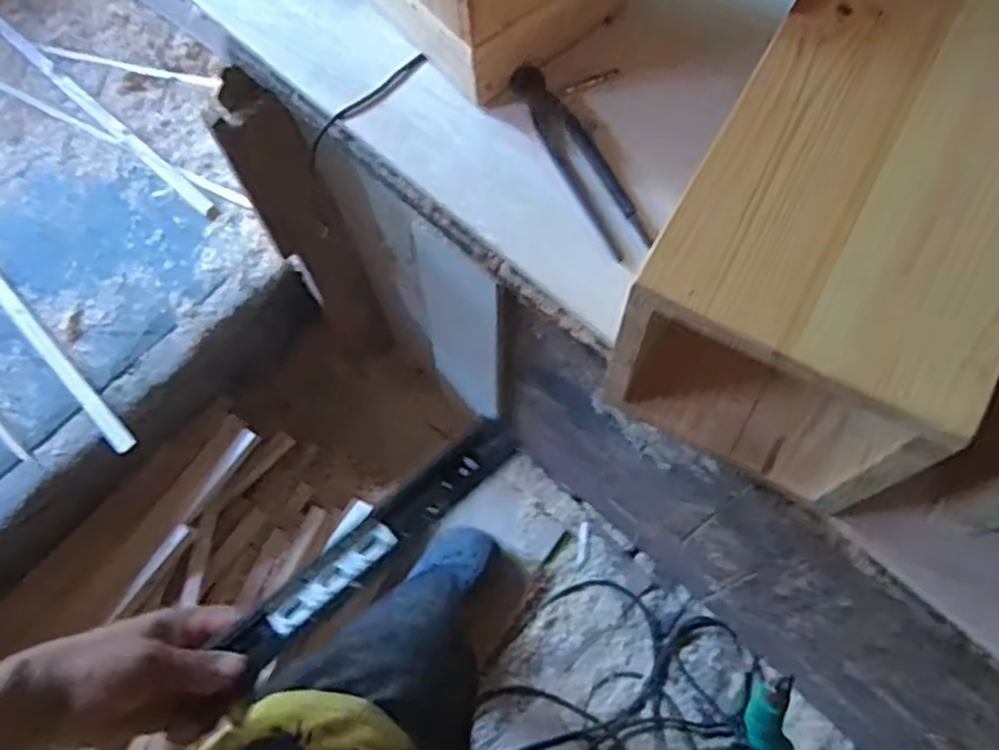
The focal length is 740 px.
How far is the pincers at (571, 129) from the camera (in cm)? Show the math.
Edge pixels: (529, 63), (645, 246)
True size ≈ 20.2 cm
Apparent size = √((645 - 529)² + (246 - 63)²) = 217 px
Distance = focal length · true size / apparent size = 740 · 20.2 / 217 = 68.9 cm
